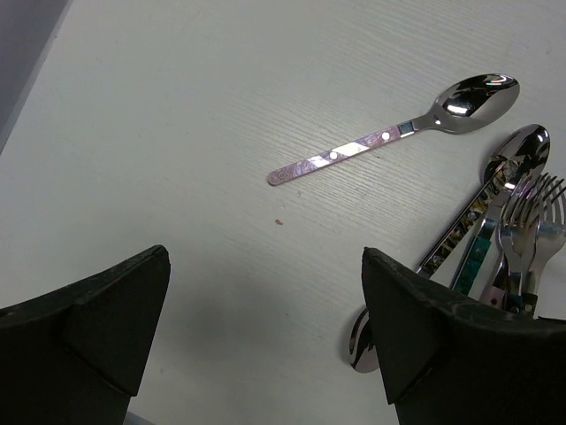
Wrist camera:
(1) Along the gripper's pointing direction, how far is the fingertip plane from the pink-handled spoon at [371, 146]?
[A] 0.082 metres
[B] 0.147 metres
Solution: [B] 0.147 metres
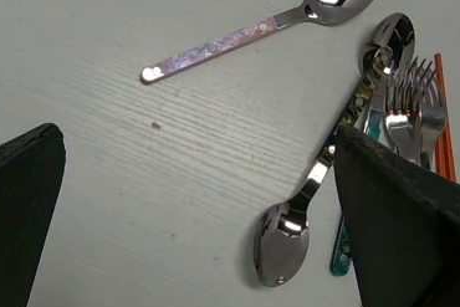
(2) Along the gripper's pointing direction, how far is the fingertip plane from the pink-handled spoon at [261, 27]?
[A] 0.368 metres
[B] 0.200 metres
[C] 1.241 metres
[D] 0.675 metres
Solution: [B] 0.200 metres
